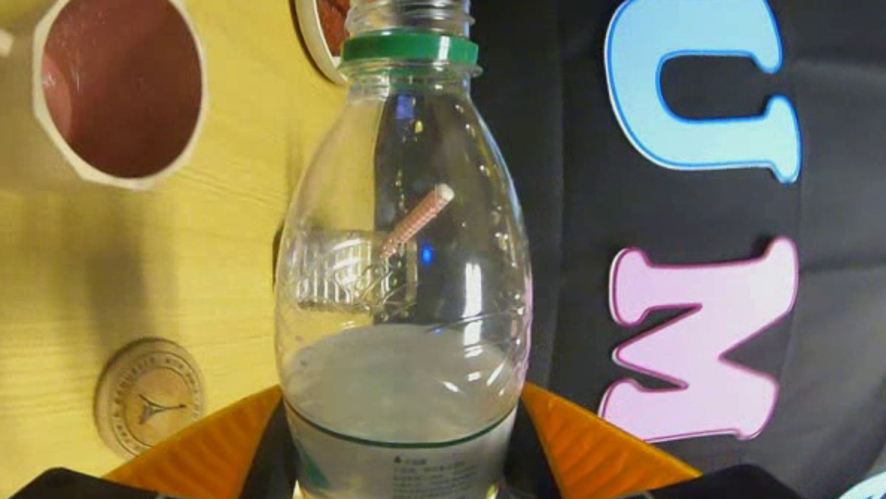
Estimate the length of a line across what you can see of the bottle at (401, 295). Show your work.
Physical size: about 5.7 cm
Endpoints: (277, 295), (530, 295)
Apparent size = 530 - 277 = 253 px
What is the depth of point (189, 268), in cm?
27.4
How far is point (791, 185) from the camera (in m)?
0.52
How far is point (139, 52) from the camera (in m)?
0.14
